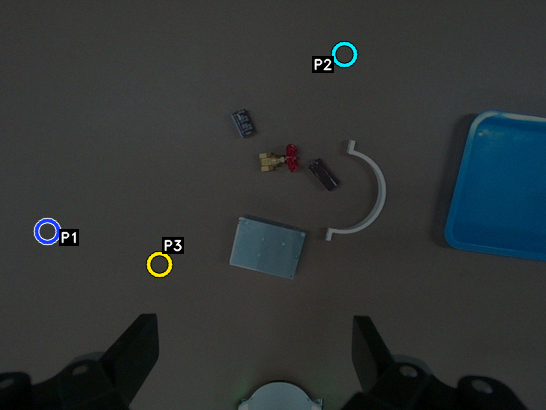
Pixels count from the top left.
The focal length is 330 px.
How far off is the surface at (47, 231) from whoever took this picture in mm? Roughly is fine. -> 683
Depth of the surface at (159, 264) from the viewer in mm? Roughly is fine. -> 693
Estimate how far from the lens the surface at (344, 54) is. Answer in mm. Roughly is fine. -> 605
